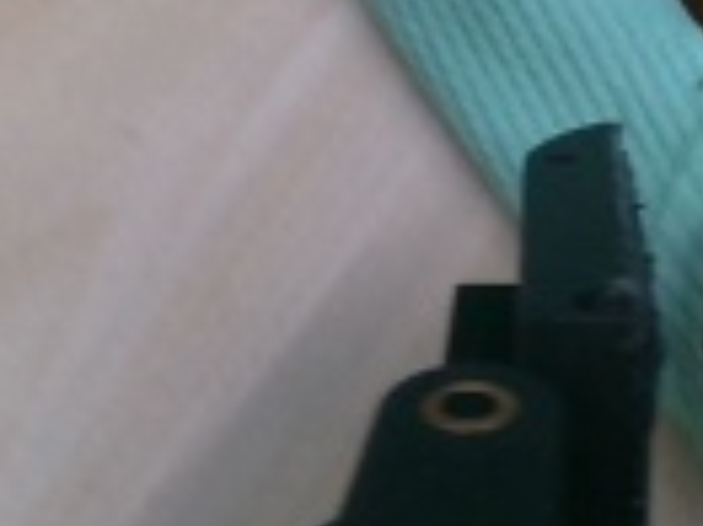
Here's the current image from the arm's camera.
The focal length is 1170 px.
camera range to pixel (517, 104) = 129 mm.
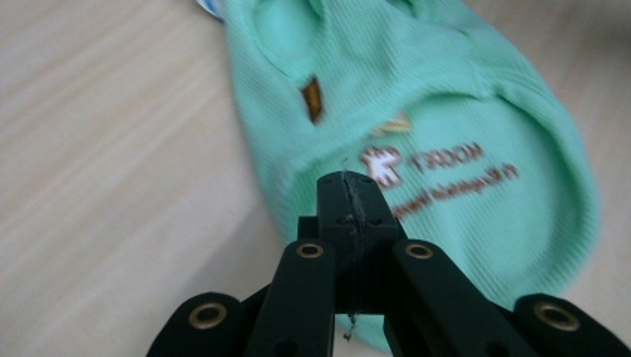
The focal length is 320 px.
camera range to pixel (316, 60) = 181 mm.
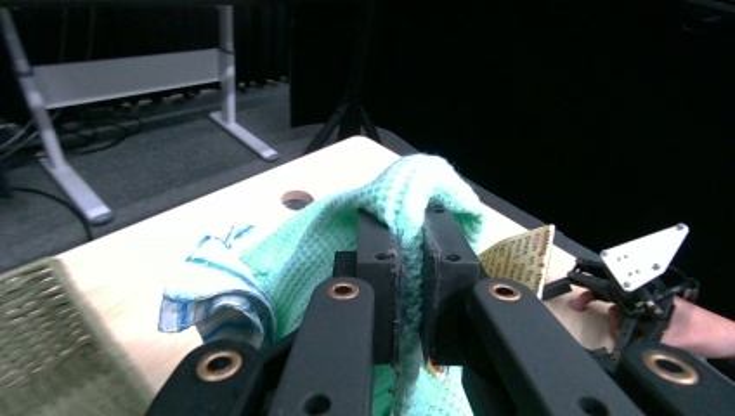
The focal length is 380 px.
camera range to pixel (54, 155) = 1395 mm.
